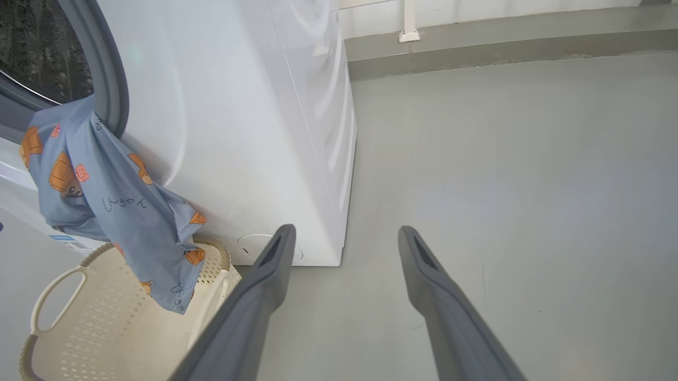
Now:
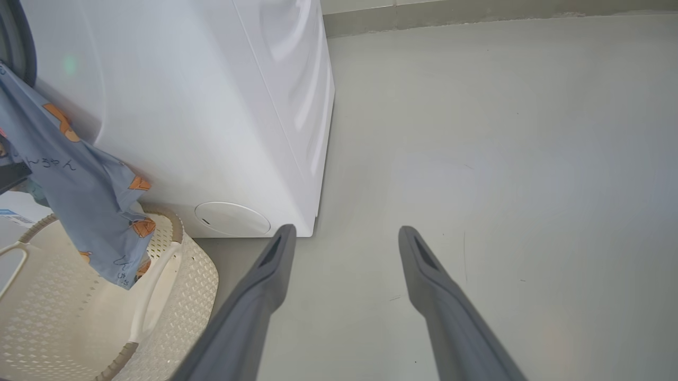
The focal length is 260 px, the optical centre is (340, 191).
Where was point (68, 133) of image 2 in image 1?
[144, 177]
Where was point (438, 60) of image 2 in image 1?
[453, 100]
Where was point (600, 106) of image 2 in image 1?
[610, 144]
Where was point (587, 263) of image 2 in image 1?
[603, 297]
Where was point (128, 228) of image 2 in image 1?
[183, 257]
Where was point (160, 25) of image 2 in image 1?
[239, 102]
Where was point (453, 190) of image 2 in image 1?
[471, 225]
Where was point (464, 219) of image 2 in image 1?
[482, 252]
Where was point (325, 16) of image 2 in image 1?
[349, 63]
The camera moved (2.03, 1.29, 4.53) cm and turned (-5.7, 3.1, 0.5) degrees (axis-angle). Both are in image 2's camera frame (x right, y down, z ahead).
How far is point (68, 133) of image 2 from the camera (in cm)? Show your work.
In image 1: (144, 177)
Lens distortion: too large to triangulate
Depth by eye ≈ 24.4 cm
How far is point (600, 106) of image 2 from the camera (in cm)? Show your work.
In image 1: (610, 144)
Lens distortion: too large to triangulate
Depth by eye ≈ 51.0 cm
